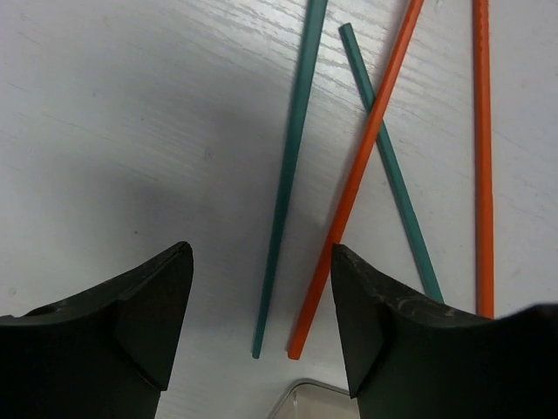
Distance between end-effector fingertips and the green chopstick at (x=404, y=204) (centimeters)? Roughly 7.0 centimeters
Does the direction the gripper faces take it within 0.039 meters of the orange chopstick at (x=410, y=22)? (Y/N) N
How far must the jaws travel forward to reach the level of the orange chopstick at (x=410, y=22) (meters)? Roughly 0.053 meters
